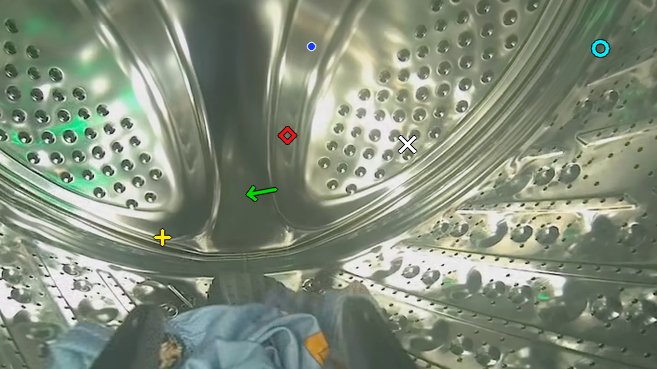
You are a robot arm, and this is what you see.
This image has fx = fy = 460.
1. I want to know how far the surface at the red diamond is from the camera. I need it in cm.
35.1 cm
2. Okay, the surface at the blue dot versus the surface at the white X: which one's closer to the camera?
the surface at the blue dot
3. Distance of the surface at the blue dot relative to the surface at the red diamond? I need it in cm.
6.4 cm
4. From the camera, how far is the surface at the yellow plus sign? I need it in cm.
35.8 cm
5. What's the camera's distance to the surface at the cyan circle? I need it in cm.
33.4 cm
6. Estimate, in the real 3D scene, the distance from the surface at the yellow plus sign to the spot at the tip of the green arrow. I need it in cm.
7.9 cm
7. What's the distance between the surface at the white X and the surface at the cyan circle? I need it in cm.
13.5 cm
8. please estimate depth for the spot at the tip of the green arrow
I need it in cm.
37.0 cm
